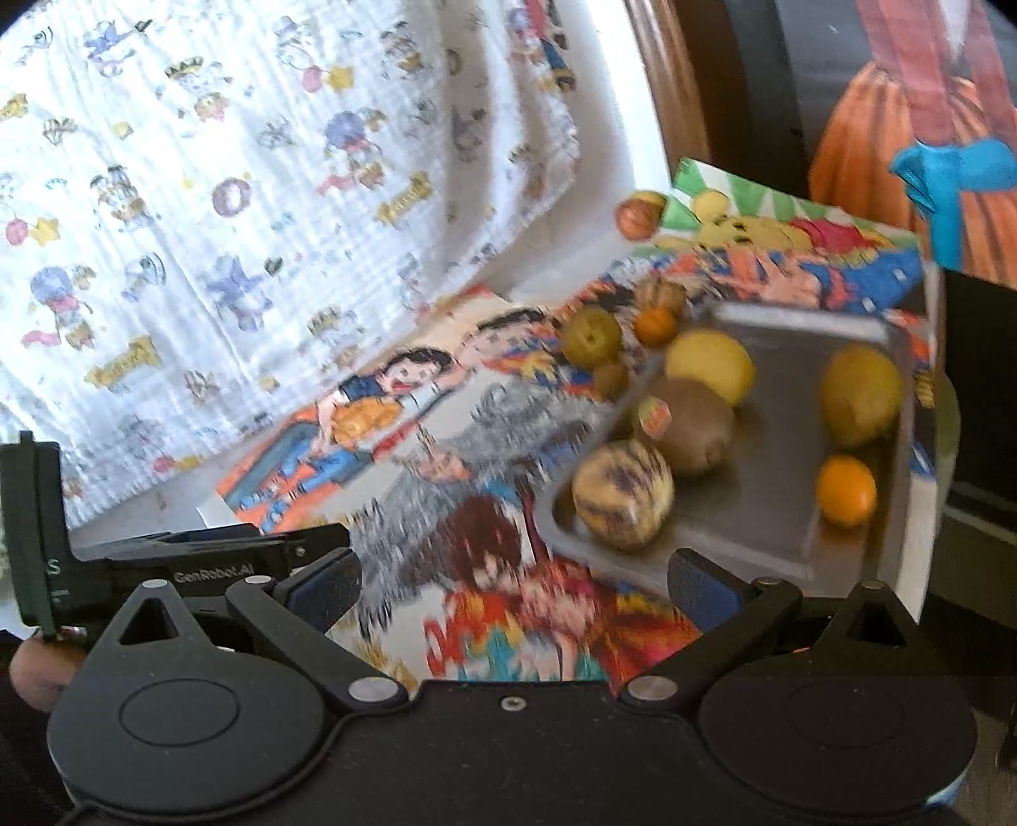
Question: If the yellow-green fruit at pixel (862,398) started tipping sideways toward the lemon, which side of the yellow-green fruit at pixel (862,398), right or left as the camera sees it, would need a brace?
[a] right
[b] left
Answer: [b] left

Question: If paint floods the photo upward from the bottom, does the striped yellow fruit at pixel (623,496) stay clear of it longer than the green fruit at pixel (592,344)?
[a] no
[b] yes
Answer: [a] no

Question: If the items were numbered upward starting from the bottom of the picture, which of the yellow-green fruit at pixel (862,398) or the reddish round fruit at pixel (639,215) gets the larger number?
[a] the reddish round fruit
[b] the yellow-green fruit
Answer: [a] the reddish round fruit

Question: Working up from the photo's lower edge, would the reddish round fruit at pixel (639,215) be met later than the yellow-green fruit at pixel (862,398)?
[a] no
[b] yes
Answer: [b] yes

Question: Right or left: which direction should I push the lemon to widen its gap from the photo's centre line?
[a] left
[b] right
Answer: [b] right

